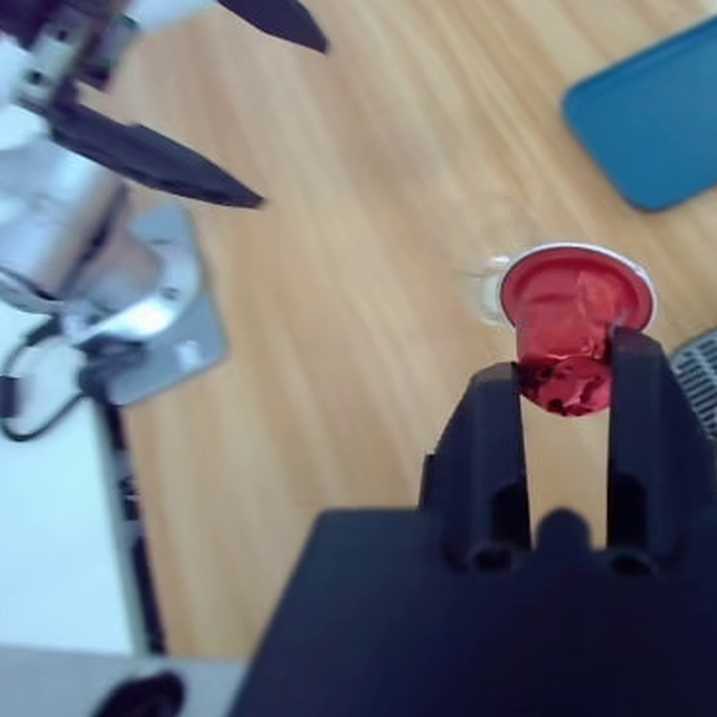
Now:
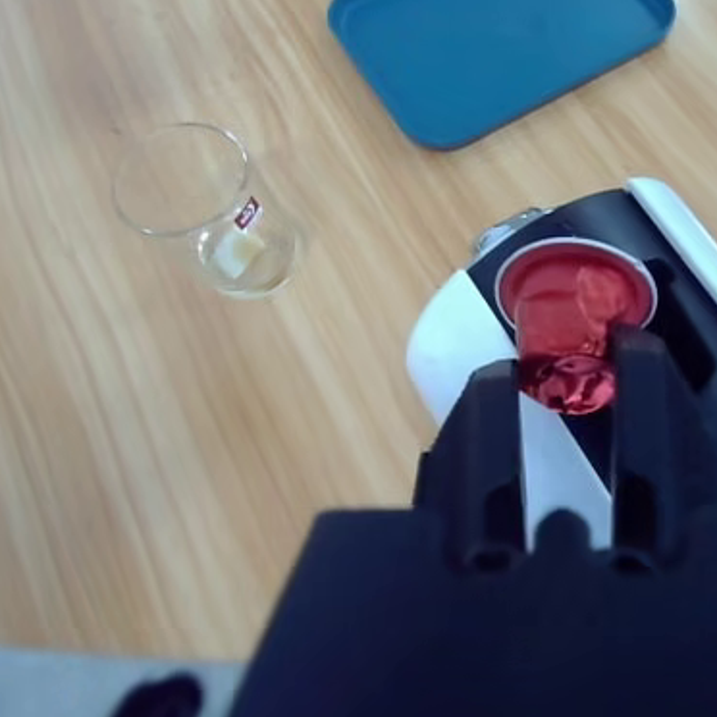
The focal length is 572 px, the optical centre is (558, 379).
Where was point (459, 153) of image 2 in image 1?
[668, 214]
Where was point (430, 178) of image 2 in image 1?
[645, 234]
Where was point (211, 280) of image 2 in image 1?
[476, 313]
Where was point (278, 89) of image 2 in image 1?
[520, 165]
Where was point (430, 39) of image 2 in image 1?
[641, 123]
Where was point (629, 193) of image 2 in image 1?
out of view
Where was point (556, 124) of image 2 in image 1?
out of view
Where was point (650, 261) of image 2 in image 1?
out of view
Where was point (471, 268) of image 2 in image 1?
out of view
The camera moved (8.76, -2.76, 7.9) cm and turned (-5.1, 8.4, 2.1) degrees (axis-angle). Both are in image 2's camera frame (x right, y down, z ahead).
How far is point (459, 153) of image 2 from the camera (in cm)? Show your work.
Same point in image 1: (668, 214)
Lens distortion: small
Without the rotation = (668, 214) rotated by (5.1, -8.4, -2.1) degrees = (578, 158)
Disparity in x = 578 - 459 = 119 px
Pixels from centre = 578 - 558 = 20 px
Depth = (focal length × move right - pixels from centre × move ahead) / disparity = (572 × 8.76 - 20 × 7.9) / 119 = (5010.72 - 158) / 119 = 4852.72 / 119 = 40.8 cm
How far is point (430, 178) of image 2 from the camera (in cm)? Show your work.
Same point in image 1: (645, 234)
Lens distortion: small
Without the rotation = (645, 234) rotated by (5.1, -8.4, -2.1) degrees = (555, 179)
Disparity in x = 555 - 430 = 125 px
Pixels from centre = 555 - 558 = -3 px
Depth = (focal length × move right - pixels from centre × move ahead) / disparity = (572 × 8.76 - (-3) × 7.9) / 125 = (5010.72 - (-23.7)) / 125 = 5034.42 / 125 = 40.3 cm
